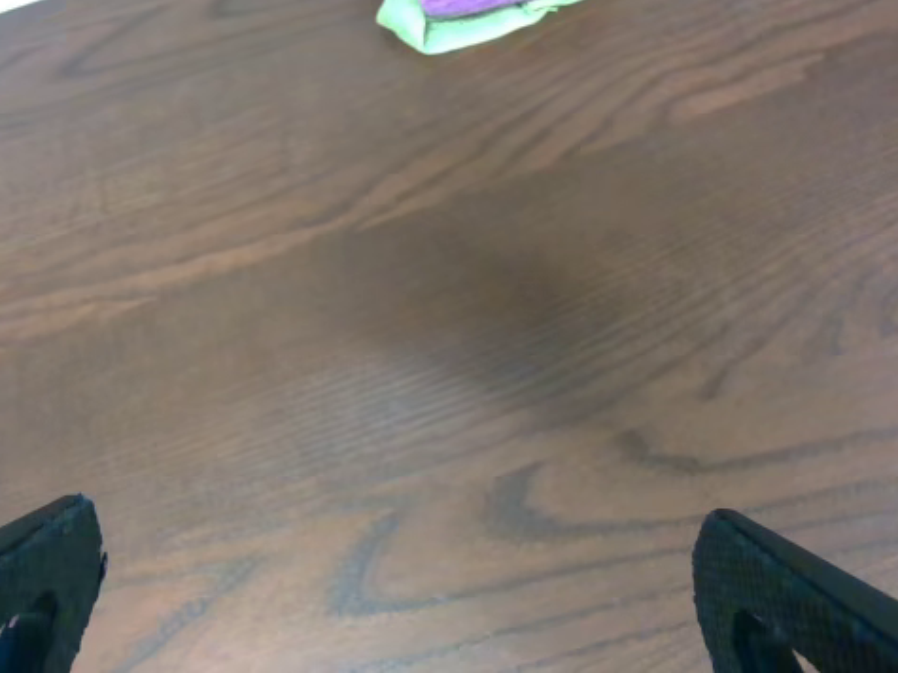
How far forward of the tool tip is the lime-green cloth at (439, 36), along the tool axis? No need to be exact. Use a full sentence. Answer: In the gripper's forward direction, the gap from the tips to the lime-green cloth at (439, 36) measures 44 centimeters.
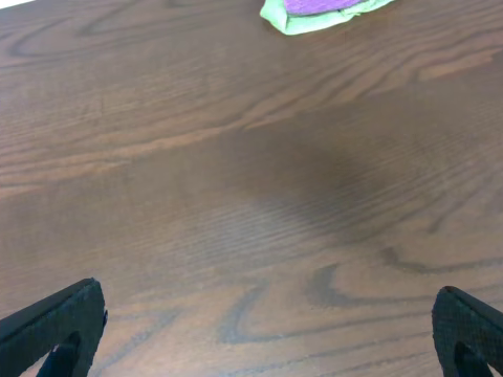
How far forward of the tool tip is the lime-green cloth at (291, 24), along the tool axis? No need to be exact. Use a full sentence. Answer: In the gripper's forward direction, the gap from the tips to the lime-green cloth at (291, 24) measures 44 centimeters.
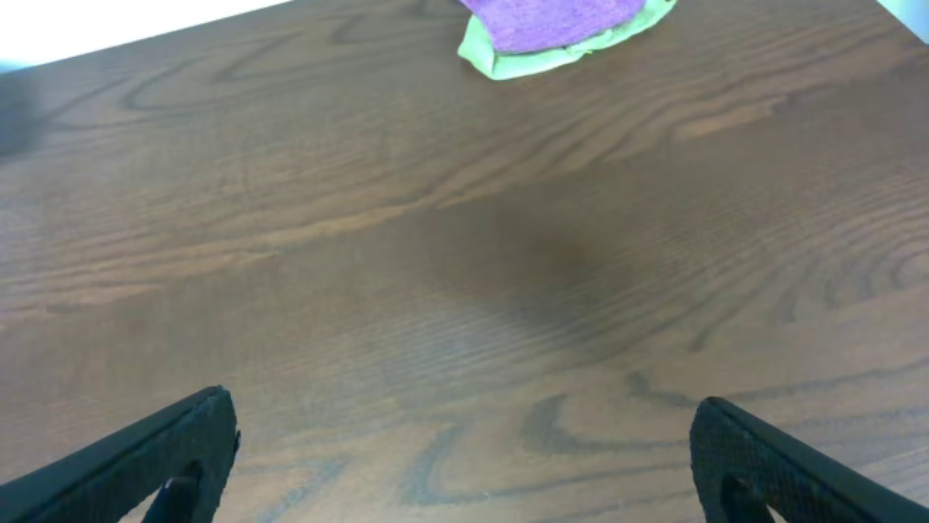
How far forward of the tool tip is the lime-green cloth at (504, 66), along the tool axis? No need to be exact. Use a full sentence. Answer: In the gripper's forward direction, the gap from the tips to the lime-green cloth at (504, 66) measures 44 centimeters.
